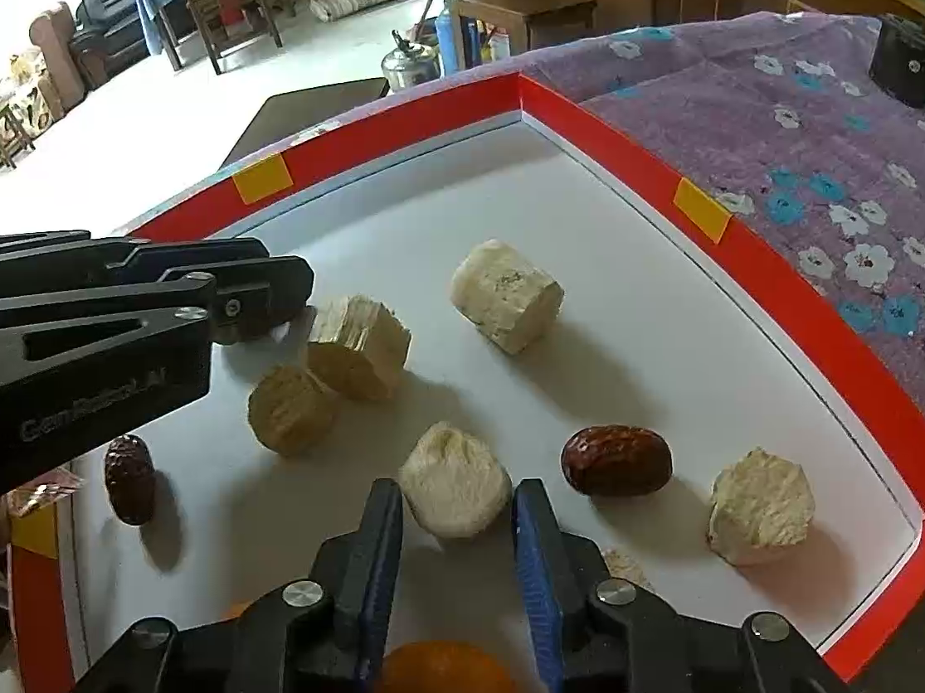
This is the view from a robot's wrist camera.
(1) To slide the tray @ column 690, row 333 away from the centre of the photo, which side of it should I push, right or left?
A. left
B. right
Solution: A
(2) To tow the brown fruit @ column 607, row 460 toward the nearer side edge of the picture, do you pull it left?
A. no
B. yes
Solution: A
